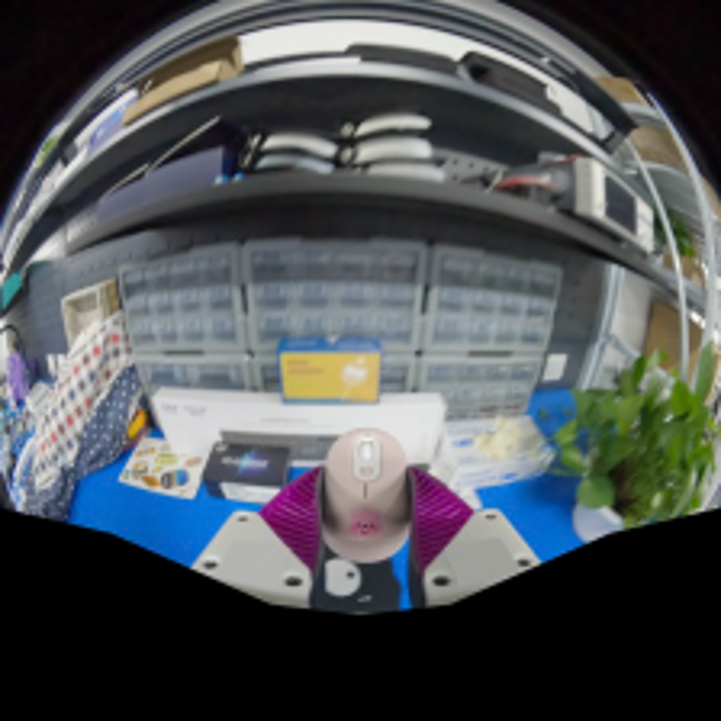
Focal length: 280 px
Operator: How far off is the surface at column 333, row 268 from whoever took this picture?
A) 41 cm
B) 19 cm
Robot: A
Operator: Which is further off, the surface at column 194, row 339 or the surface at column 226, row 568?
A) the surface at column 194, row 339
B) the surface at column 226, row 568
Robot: A
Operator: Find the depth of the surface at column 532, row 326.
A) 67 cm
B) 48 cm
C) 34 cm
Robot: B
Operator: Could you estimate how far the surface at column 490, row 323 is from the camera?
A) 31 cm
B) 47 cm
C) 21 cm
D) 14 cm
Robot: B
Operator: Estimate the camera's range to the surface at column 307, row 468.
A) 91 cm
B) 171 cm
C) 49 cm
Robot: C
